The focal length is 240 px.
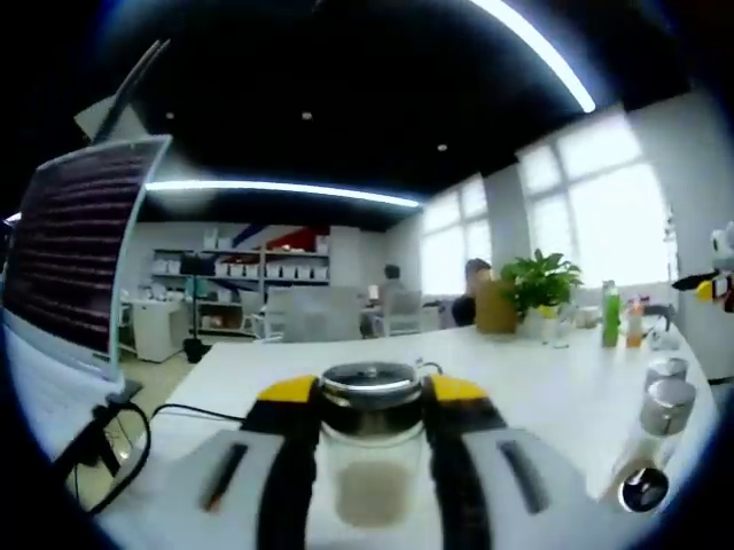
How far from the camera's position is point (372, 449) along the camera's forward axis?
0.286 feet

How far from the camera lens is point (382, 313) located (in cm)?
280.5

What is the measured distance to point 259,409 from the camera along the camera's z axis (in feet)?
0.253

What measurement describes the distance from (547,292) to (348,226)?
16.466ft

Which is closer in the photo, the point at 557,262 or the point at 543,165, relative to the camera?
the point at 557,262

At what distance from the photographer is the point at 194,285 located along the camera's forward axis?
2.611 meters

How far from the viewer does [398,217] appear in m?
5.221

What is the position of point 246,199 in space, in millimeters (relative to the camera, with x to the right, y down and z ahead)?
(-2569, -1437, 4193)

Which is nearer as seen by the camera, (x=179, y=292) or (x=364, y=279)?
(x=179, y=292)

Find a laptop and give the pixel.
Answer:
[86, 252]

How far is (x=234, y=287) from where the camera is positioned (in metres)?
4.289

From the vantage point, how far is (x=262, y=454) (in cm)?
5.1

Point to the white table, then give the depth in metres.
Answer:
(551, 390), 0.324 metres

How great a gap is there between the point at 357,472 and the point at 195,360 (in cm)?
312.6

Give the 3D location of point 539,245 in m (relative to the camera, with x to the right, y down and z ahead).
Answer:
(1.880, -0.289, 2.237)

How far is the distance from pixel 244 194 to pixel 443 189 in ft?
12.082

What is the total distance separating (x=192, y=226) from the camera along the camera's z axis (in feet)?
12.940

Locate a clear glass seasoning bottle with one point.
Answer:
(369,458)

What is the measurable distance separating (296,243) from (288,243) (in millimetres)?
177

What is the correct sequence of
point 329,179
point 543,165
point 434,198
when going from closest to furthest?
point 543,165 → point 329,179 → point 434,198
